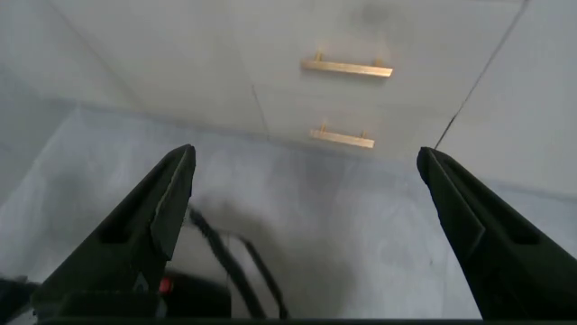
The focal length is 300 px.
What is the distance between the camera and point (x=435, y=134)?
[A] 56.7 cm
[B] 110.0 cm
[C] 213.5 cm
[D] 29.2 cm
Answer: [A]
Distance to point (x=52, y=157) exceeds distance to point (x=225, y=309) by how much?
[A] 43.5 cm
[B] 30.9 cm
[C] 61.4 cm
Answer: [B]
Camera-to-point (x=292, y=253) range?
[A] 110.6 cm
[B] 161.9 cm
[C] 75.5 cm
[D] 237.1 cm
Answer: [C]
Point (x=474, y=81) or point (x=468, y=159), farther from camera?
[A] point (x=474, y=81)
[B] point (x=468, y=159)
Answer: [B]
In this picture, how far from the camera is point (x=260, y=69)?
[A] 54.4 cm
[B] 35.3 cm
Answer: [A]
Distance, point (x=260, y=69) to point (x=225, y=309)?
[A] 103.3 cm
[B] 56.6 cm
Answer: [B]
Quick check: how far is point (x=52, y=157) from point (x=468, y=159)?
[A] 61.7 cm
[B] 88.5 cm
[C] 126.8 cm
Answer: [C]
